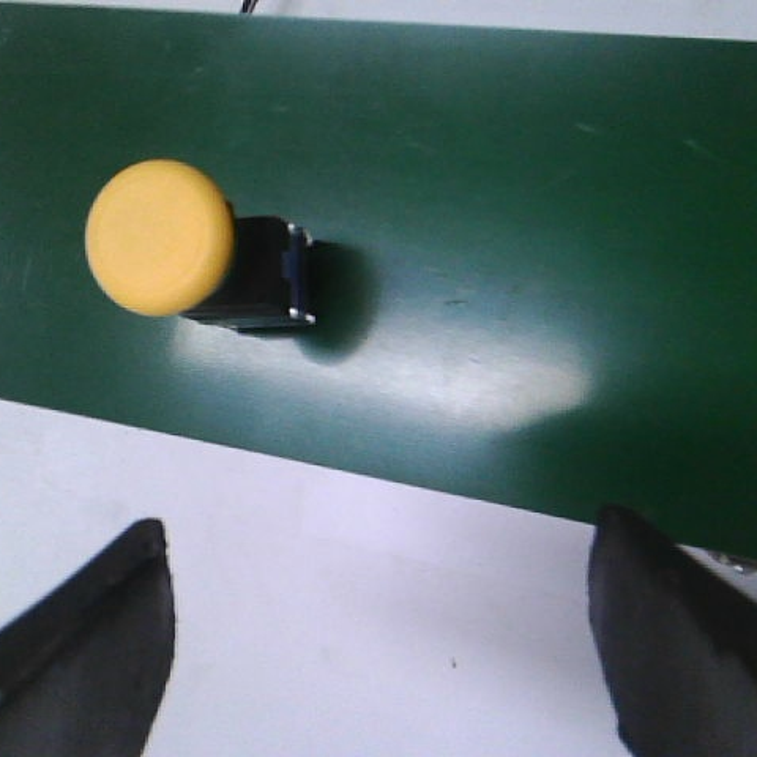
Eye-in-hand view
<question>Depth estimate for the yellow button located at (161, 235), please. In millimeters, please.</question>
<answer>181 mm.</answer>
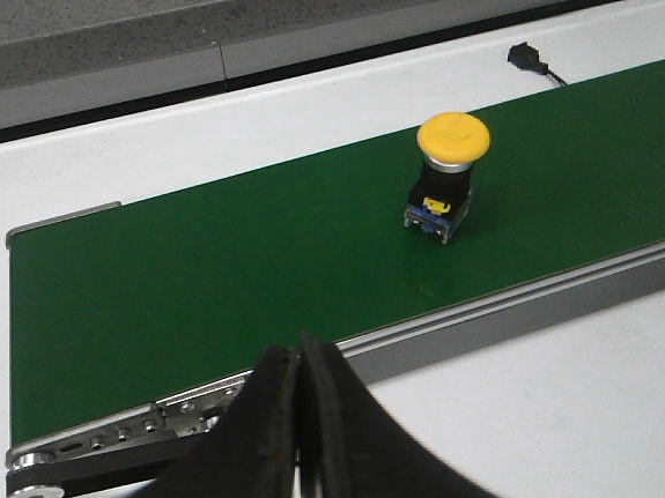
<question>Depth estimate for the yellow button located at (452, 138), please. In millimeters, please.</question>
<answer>291 mm.</answer>
